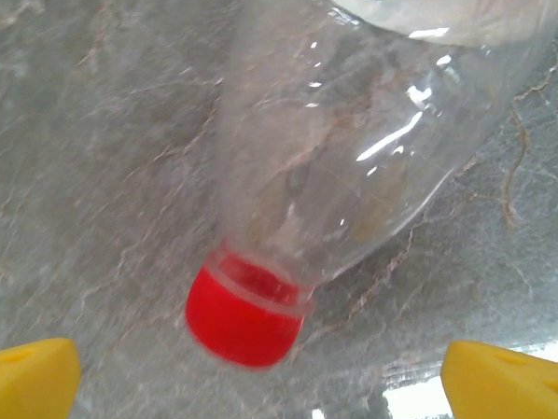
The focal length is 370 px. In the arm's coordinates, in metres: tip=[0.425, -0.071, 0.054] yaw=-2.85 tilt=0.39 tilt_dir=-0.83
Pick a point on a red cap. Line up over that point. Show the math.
Red cap: at (231, 317)
Where the gripper would land: (259, 355)
Error right in the picture ≈ -0.005 m
Error up in the picture ≈ 0.012 m
Picture right, in the arm's axes = (cos(yaw), sin(yaw)) = (cos(-2.85), sin(-2.85)) = (-0.958, -0.287)
Picture up, in the arm's axes = (-sin(yaw), cos(yaw)) = (0.287, -0.958)
Move = error right × picture right + error up × picture up = -0.005 × (-0.958, -0.287) + 0.012 × (0.287, -0.958) = (0.008, -0.010) m
Goal = tip + move = (0.425, -0.071) + (0.008, -0.010) = (0.433, -0.081) m
Length of the move = √(0.008² + (-0.010)²) = 0.013 m
Lined up already (within 0.02 m)? 0.013 < 0.02, so yes
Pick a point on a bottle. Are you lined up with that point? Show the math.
Bottle: at (349, 116)
Where the gripper would land: (259, 355)
Error right in the picture ≈ 0.024 m
Error up in the picture ≈ 0.065 m
Picture right, in the arm's axes = (cos(yaw), sin(yaw)) = (cos(-2.85), sin(-2.85)) = (-0.958, -0.287)
Picture up, in the arm's axes = (-sin(yaw), cos(yaw)) = (0.287, -0.958)
Move = error right × picture right + error up × picture up = 0.024 × (-0.958, -0.287) + 0.065 × (0.287, -0.958) = (-0.004, -0.069) m
Goal = tip + move = (0.425, -0.071) + (-0.004, -0.069) = (0.421, -0.140) m
Length of the move = √((-0.004)² + (-0.069)²) = 0.069 m
Lined up (within 0.02 m)? 0.069 ≥ 0.02, so no
